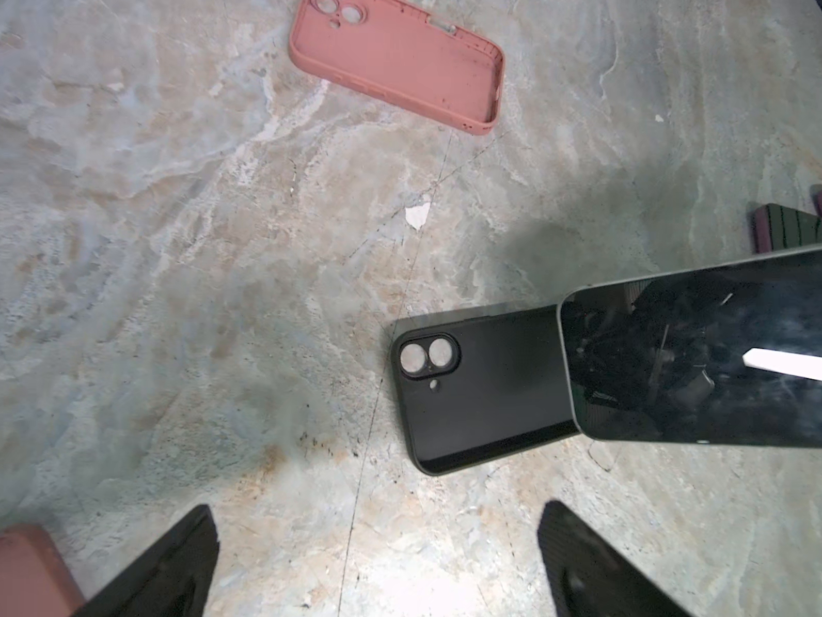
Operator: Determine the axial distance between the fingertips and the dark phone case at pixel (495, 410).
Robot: The approach-axis offset between the TCP and the dark phone case at pixel (495, 410) is 9.9 cm.
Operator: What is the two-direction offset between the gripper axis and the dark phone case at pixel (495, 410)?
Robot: In the gripper's own frame, pointing the fingers straight at the dark phone case at pixel (495, 410) calls for a shift of 7.3 cm to the right and 4.9 cm down.
